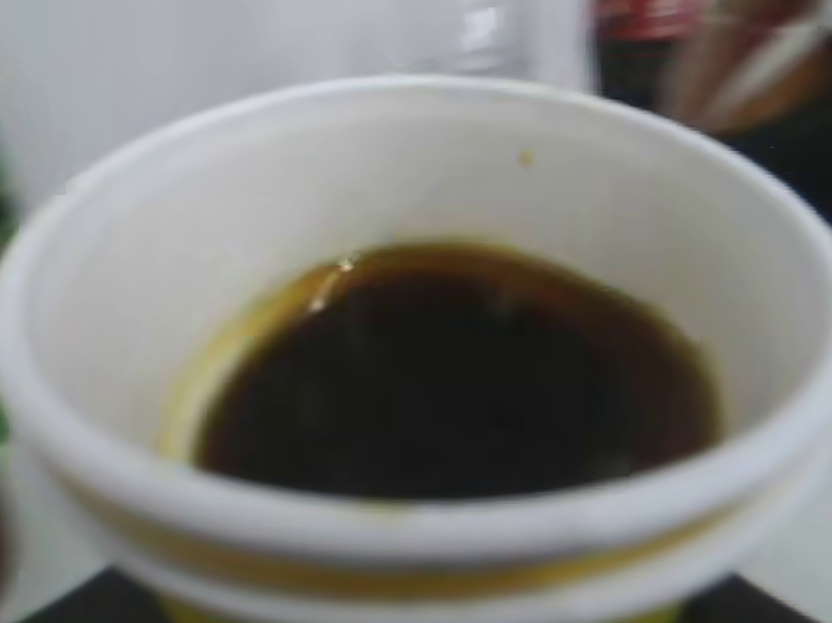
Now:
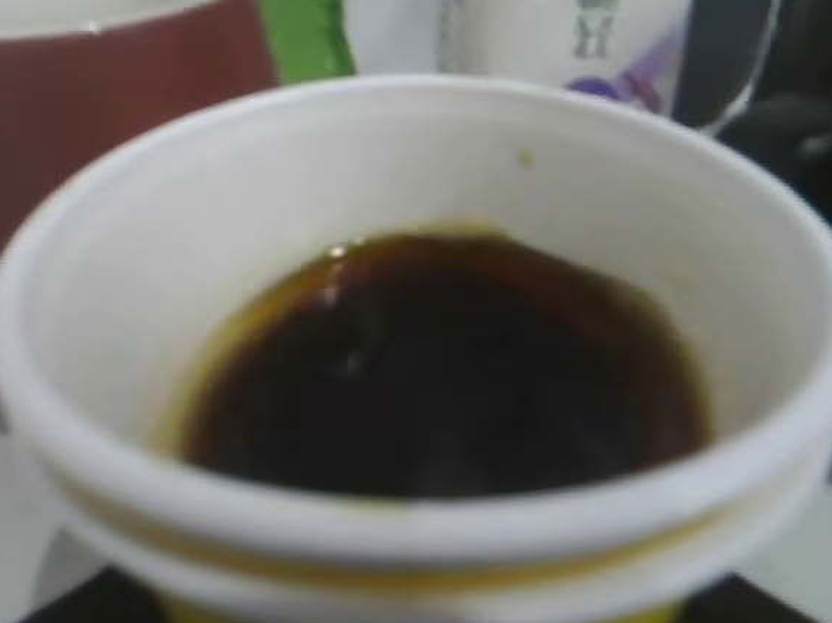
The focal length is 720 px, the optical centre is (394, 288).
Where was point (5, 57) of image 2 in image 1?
out of view
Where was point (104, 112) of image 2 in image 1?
out of view
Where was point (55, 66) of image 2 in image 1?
out of view
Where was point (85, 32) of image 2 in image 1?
out of view
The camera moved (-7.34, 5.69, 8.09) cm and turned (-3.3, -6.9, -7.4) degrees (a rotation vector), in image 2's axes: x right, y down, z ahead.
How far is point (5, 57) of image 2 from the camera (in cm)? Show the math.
Match in image 1: out of view, so can't triangulate
Depth ≈ 10.6 cm
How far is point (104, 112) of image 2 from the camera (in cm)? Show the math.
Match in image 1: out of view, so can't triangulate
Depth ≈ 11.4 cm
